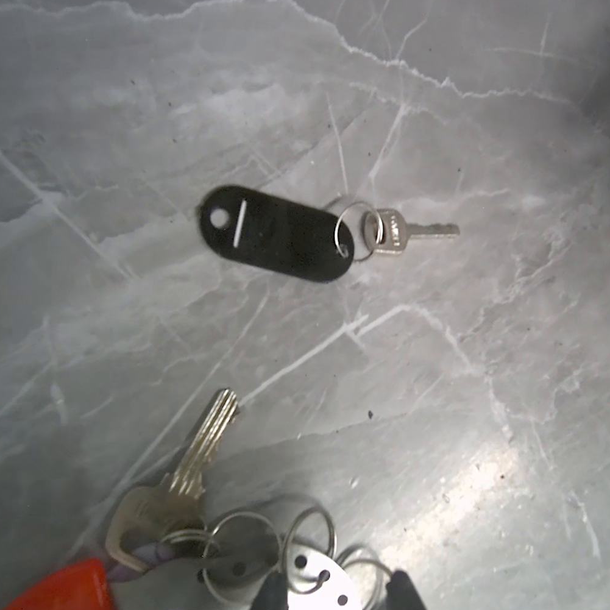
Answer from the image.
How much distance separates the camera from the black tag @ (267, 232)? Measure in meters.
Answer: about 0.129 meters
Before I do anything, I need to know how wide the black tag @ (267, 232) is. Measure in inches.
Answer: about 0.9 inches
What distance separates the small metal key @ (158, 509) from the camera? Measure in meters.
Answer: about 0.120 meters
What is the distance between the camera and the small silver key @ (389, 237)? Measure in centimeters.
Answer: about 13.9 centimeters
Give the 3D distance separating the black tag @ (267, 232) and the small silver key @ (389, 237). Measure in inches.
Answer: about 1.6 inches
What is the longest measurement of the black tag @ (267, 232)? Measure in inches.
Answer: about 1.9 inches
